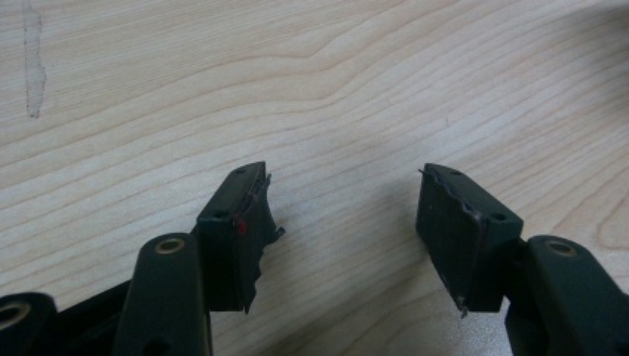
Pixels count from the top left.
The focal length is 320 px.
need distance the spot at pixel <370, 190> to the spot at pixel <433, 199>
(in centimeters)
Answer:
Somewhere around 3.3 centimeters.
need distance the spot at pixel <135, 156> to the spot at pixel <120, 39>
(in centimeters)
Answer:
Somewhere around 7.3 centimeters.
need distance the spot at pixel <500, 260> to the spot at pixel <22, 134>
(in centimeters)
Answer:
Somewhere around 18.0 centimeters.
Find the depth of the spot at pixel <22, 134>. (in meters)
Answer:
It's 0.135 meters away.
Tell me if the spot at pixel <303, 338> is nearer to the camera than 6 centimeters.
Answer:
Nope.
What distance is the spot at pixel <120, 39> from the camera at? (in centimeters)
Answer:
Close to 15.9 centimeters.
